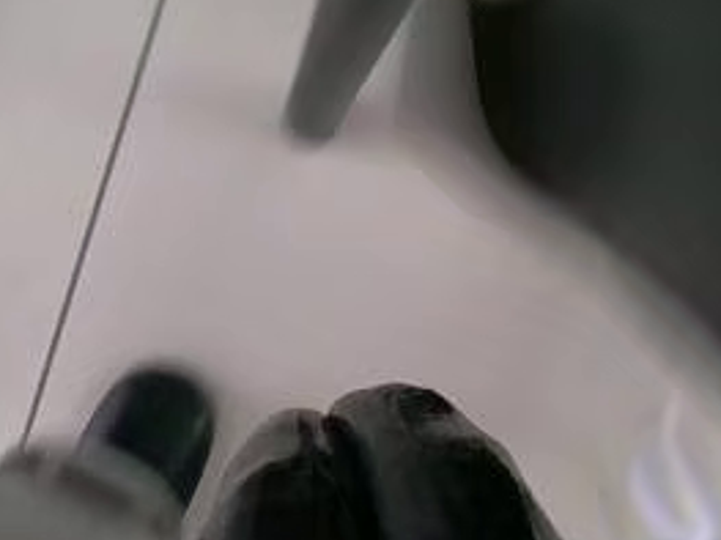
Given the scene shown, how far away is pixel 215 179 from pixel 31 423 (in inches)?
6.99

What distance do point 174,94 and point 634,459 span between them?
34.4 cm

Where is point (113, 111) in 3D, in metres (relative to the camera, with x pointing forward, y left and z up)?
(0.642, 0.144, 0.093)

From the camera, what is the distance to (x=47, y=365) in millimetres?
628

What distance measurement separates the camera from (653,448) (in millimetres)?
667

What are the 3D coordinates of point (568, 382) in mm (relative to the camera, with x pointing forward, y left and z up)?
(667, -121, -66)

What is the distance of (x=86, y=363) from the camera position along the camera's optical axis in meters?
0.631

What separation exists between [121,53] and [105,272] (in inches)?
5.05

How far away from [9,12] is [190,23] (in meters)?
0.105

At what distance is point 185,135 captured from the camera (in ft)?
2.126

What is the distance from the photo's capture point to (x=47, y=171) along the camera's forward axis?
25.01 inches

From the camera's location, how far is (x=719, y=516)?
0.664 meters

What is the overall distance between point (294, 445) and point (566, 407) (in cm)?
59.7

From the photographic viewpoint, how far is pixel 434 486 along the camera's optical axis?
73 millimetres

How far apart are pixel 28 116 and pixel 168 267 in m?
0.119

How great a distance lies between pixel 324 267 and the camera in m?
0.655

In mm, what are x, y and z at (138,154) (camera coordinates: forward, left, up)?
(644, 130, 67)

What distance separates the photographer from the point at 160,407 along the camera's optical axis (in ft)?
2.033
